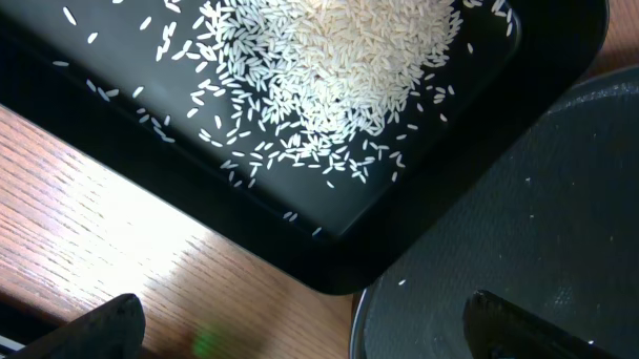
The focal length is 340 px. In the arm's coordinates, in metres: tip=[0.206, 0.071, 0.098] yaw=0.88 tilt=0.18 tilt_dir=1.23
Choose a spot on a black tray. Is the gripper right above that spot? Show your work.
Black tray: pixel (509, 79)
Going straight down, the gripper lands at: (272, 176)
Gap right in the image ≈ 0.131 m
Gap up in the image ≈ 0.054 m
Image right, in the arm's axes = (cos(yaw), sin(yaw)) = (cos(0.88), sin(0.88)) = (0.637, 0.771)
Image up, in the arm's axes = (-sin(yaw), cos(yaw)) = (-0.771, 0.637)
Move = gap right × image right + gap up × image up = 0.131 × (0.637, 0.771) + 0.054 × (-0.771, 0.637) = (0.042, 0.135) m
Target = tip + move = (0.206, 0.071) + (0.042, 0.135) = (0.248, 0.206) m
Length of the move = √(0.042² + 0.135²) = 0.141 m
Lined up (within 0.02 m)? 0.141 ≥ 0.02, so no
